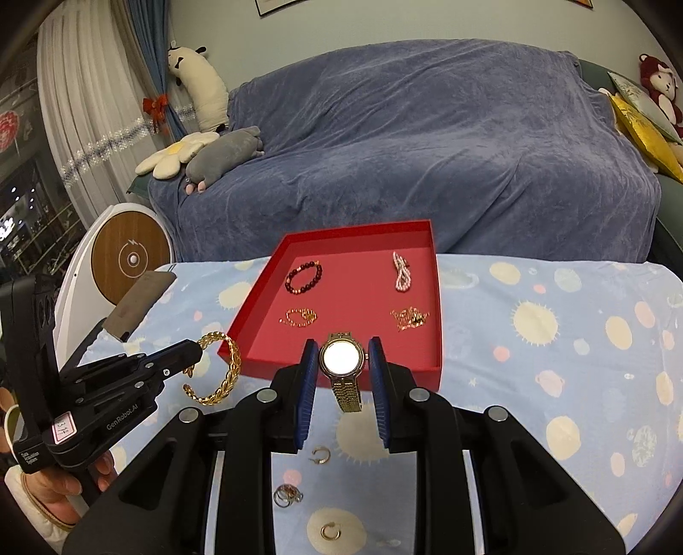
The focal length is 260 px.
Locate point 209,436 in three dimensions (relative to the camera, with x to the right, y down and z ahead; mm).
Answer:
(-41, 49, 63)

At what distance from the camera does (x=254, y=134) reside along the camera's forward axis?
116.7cm

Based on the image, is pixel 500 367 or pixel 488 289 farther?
pixel 488 289

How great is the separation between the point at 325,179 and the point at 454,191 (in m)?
0.401

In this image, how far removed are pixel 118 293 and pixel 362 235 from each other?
1120mm

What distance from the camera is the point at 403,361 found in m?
0.265

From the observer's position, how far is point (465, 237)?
720 mm

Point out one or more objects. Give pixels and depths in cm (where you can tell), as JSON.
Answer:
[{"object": "gold wristwatch", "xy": [342, 358], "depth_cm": 11.9}, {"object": "spotted blue cloth", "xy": [576, 324]}, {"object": "red tray", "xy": [435, 366]}, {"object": "brown card", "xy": [139, 301], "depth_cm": 46.8}, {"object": "table", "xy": [555, 384], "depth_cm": 18.6}]

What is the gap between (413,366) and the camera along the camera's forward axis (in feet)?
0.846

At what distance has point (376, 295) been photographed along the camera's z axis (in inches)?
13.74

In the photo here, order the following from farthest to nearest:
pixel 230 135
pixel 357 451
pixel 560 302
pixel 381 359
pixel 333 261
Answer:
pixel 230 135 > pixel 333 261 > pixel 560 302 > pixel 357 451 > pixel 381 359

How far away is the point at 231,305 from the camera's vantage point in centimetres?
40.4

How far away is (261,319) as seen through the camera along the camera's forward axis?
35.8cm

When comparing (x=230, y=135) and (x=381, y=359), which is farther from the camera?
(x=230, y=135)

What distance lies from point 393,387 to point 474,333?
22.3cm

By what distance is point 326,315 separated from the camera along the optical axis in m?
0.344

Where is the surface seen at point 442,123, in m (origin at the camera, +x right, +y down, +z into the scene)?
(0.400, -0.610, 0.860)

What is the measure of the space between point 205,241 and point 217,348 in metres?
0.906
